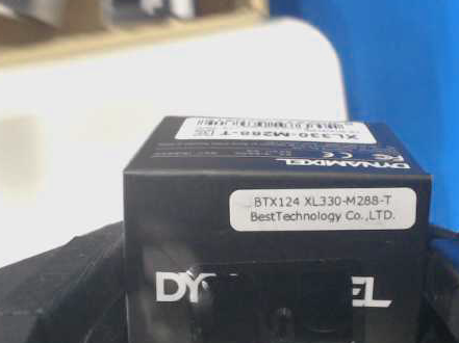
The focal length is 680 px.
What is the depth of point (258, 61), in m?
0.39
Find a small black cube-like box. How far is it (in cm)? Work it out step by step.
Pixel: (277, 231)
Edge pixels: (126, 250), (423, 259)
Apparent span = √((423 - 126)² + (259 - 250)²) = 297 px
Physical span ≈ 5.5 cm
Distance = focal length · physical span / apparent span = 680 · 5.5 / 297 = 12.6 cm
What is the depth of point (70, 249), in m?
0.12
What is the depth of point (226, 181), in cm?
12.1
